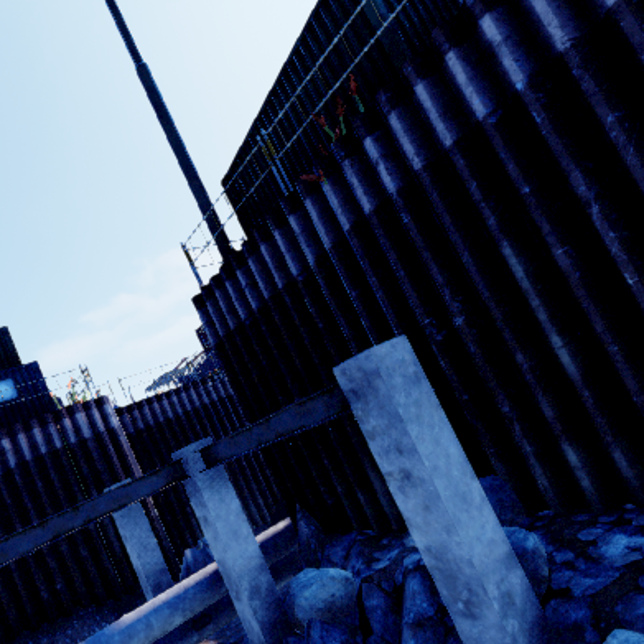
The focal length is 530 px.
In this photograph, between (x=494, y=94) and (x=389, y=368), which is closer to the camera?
(x=389, y=368)

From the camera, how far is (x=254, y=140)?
1187cm

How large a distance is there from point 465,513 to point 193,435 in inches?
794

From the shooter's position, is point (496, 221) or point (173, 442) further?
point (173, 442)

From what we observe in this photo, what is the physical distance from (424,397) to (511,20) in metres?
4.27

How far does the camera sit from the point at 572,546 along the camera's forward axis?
6.23 metres

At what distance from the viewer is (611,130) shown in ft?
19.2

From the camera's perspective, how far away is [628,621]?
496 cm

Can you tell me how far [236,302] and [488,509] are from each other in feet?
22.6

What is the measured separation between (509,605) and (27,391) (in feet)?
61.6

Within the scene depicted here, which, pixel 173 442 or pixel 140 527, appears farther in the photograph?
pixel 173 442

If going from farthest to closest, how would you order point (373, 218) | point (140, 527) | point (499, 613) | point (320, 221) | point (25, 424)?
point (25, 424), point (140, 527), point (320, 221), point (373, 218), point (499, 613)

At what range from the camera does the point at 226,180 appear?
1328 cm

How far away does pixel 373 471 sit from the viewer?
9.34m

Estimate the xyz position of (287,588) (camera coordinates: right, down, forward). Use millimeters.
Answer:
(-906, 6681, 12711)

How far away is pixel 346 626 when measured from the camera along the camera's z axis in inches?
305

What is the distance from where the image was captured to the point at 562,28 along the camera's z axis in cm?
598

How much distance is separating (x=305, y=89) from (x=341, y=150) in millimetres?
2685

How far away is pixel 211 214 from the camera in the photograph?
40.2ft

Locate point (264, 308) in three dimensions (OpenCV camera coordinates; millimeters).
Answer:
(-1213, -243, 10544)

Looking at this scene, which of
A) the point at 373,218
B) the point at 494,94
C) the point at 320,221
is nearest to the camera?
the point at 494,94

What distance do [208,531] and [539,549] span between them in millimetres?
5501

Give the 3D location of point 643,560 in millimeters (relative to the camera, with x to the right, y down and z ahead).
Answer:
(3068, 2341, 5431)
